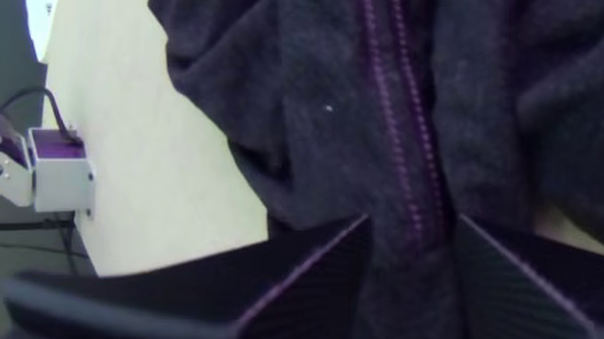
Find the depth of the shirt at (583,63). In centimeters, please. Reply in plain English.

Roughly 7.9cm.

45cm: is the point at (137,2) farther than that from the camera? Write 1 for yes and 0 for no.

0

How far from the point at (137,2) is the shirt at (583,63)? In centimeters, please. Reply in plain English.

Around 33.1cm.

Distance of the point at (123,129) from the lens? In centimeters, please. Reply in plain English.

35.6cm, roughly.

Give the depth of the point at (474,83) relative to the camera. In centimeters, please. Reply in plain English.

Depth: 9.9cm.

Give the depth of the point at (412,131) relative to the camera. In centimeters, please. Reply in plain English.

Looks like 11.5cm.

